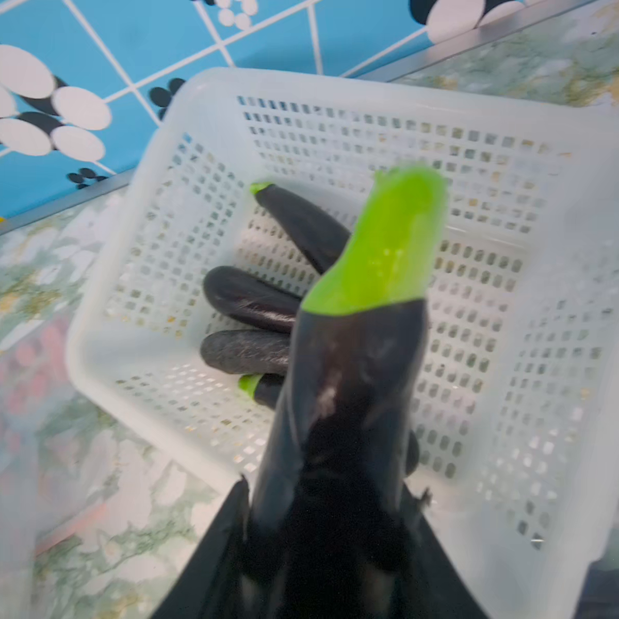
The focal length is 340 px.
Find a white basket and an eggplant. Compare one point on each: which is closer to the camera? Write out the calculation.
White basket: pixel (557, 272), depth ≈ 23.2 cm
Eggplant: pixel (312, 228), depth ≈ 29.3 cm
Depths: 23.2 < 29.3
Answer: white basket
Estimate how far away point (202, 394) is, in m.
0.292
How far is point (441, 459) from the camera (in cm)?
26.1
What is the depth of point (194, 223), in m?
0.338
